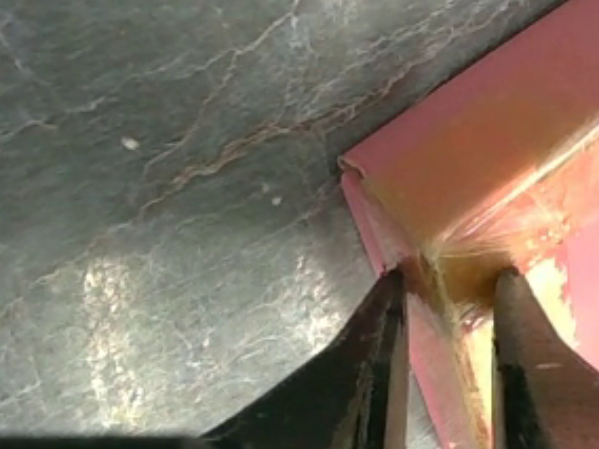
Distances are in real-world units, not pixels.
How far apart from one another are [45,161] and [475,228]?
2.42 inches

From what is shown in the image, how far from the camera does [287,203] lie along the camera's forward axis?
0.461 ft

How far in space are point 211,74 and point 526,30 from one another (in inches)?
2.37

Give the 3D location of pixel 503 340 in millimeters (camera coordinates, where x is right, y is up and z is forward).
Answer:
(27, -16, 109)

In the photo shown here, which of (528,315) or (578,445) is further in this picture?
(528,315)

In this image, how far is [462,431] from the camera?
0.182 m

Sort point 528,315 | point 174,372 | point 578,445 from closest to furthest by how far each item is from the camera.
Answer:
point 578,445, point 528,315, point 174,372

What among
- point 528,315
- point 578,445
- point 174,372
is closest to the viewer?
point 578,445

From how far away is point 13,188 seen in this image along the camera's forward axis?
0.370 ft

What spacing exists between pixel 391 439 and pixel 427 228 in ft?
0.118

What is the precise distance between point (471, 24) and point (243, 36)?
0.044 metres

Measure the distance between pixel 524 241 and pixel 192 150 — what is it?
56mm

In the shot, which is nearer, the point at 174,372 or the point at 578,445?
the point at 578,445

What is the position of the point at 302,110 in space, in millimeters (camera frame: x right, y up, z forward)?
(1, 18, 130)

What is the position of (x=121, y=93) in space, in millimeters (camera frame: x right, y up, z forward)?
(-22, 17, 112)

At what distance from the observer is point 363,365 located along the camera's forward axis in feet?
0.331

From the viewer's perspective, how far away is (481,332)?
145mm

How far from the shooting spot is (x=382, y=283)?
137 millimetres

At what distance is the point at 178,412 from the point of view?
0.157 metres

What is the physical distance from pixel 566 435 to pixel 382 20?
0.242 feet

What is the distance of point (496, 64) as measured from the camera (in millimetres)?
140

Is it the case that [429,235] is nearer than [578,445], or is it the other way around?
[578,445]

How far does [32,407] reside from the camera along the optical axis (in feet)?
0.450
